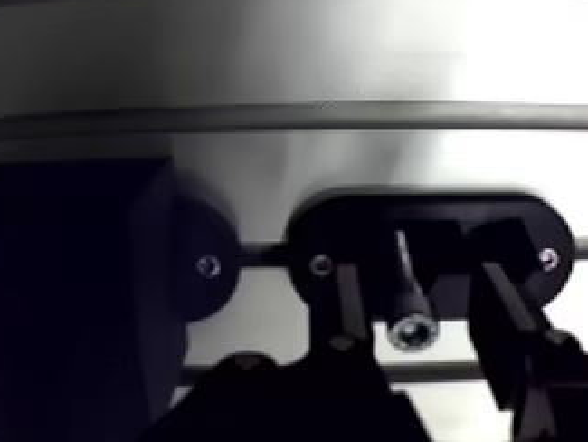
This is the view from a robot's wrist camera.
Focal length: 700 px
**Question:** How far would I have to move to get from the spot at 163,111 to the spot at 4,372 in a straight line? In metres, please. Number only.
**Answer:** 0.106

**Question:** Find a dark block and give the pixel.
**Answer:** 40,312

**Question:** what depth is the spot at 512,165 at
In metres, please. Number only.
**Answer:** 0.240

